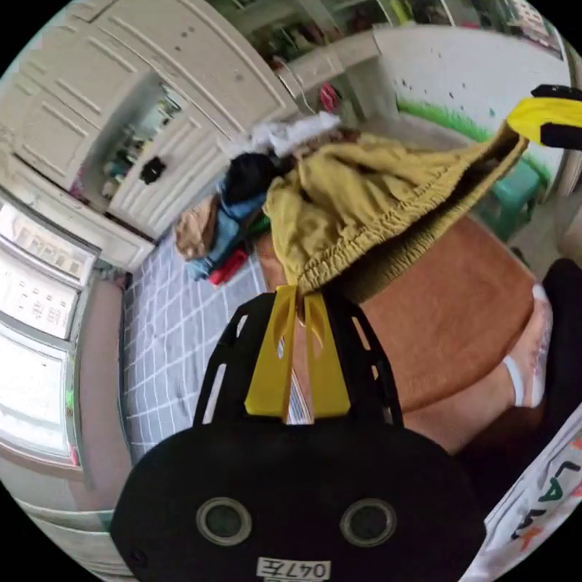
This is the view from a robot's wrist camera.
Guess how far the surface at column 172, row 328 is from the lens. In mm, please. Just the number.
1565
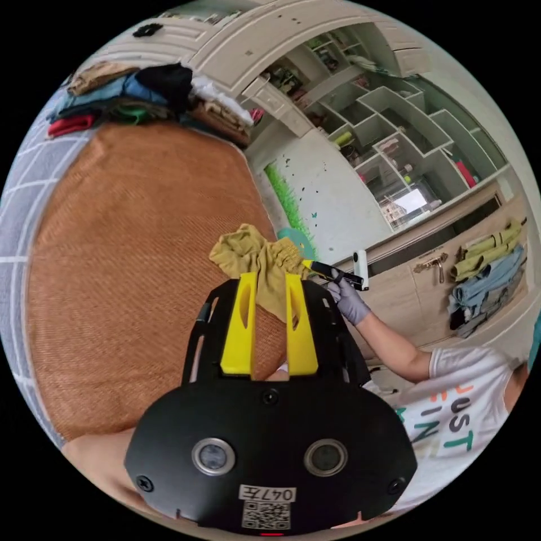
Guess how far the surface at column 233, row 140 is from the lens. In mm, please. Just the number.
942
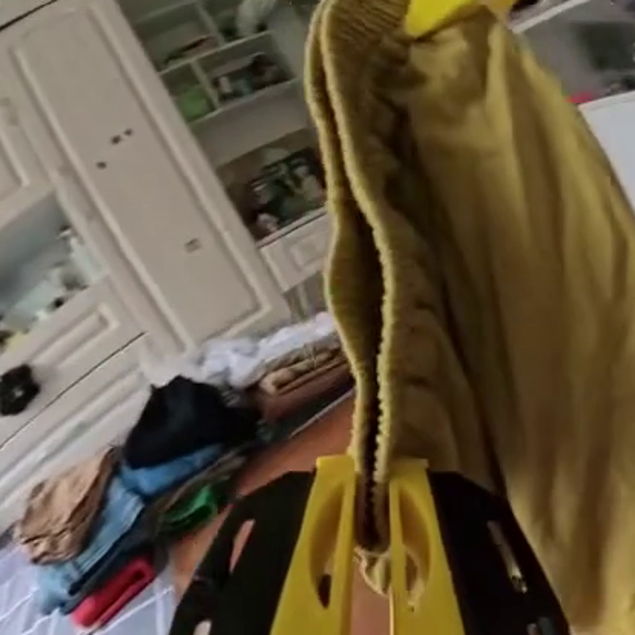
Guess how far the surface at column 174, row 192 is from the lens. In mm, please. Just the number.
2333
